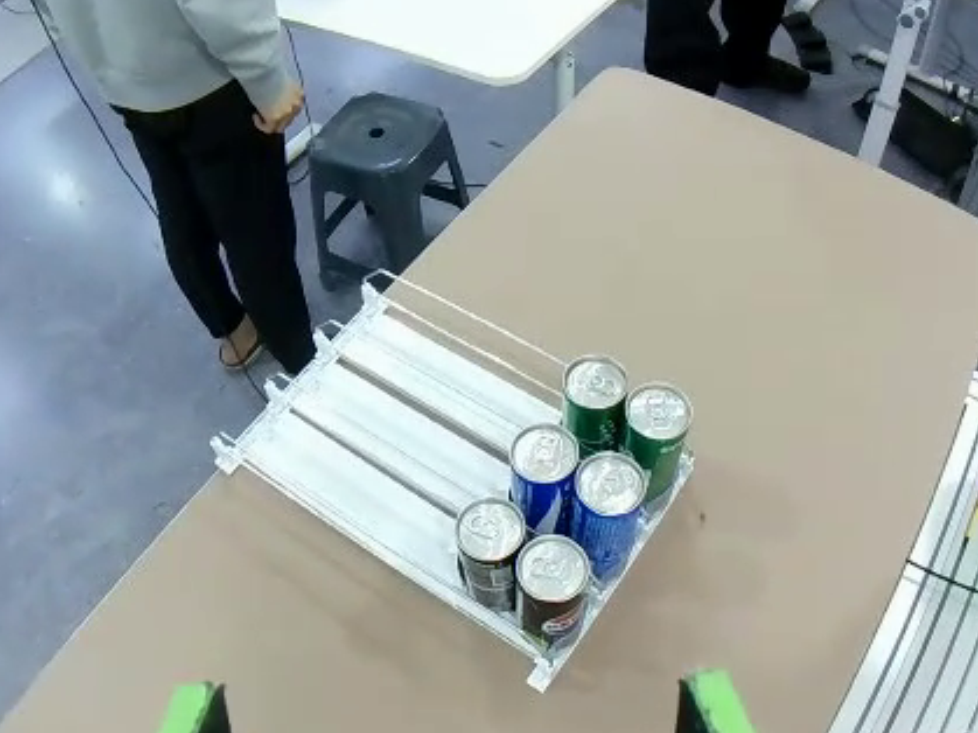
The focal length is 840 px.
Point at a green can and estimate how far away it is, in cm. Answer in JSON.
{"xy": [657, 412], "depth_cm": 62.7}
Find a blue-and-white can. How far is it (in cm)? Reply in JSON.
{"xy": [542, 454], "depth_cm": 61.5}
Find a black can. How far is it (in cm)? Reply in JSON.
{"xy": [554, 575], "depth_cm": 58.3}
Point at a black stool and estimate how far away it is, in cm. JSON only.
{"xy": [376, 155], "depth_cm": 172.3}
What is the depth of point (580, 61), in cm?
255.2
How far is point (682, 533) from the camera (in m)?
0.72
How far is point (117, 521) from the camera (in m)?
1.79
